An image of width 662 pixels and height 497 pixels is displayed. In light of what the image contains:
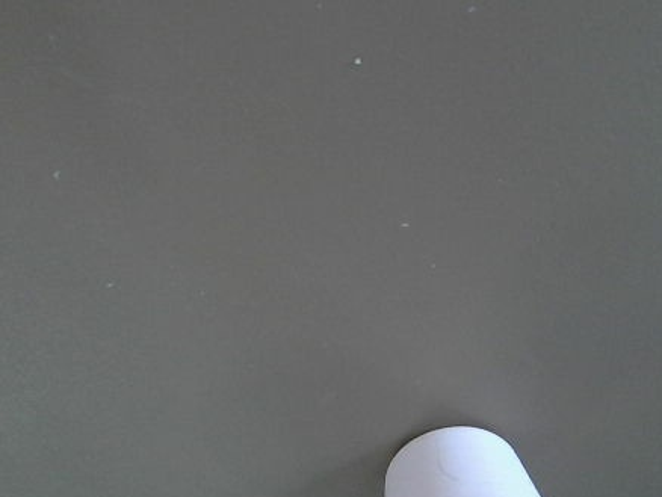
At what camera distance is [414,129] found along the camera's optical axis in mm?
245

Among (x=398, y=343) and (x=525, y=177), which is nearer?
(x=525, y=177)

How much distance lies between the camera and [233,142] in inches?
9.58

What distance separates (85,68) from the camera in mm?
228

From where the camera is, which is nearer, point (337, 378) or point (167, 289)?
point (167, 289)

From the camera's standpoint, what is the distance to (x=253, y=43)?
228 millimetres

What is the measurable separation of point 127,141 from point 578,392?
0.709 feet

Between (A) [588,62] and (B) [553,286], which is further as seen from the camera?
(B) [553,286]

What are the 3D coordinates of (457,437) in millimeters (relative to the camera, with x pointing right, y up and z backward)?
(54, -80, -295)

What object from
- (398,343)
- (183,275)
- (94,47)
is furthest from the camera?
(398,343)

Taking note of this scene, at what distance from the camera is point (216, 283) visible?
27.0 cm

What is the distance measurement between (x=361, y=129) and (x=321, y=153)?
0.65 inches

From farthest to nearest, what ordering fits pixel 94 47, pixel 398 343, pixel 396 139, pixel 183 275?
pixel 398 343, pixel 183 275, pixel 396 139, pixel 94 47

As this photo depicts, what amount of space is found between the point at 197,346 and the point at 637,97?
0.189 m

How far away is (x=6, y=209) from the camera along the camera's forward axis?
9.83 inches

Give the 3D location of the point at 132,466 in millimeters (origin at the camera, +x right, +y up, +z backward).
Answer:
(-89, -98, -314)

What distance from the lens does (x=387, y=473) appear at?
31.9 centimetres

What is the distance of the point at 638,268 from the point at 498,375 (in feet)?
0.238

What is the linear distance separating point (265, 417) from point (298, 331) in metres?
0.048

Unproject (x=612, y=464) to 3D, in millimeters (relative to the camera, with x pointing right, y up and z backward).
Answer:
(136, -104, -334)

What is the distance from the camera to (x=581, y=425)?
0.320m

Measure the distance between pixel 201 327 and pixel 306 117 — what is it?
95mm

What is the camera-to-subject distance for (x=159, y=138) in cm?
24.1
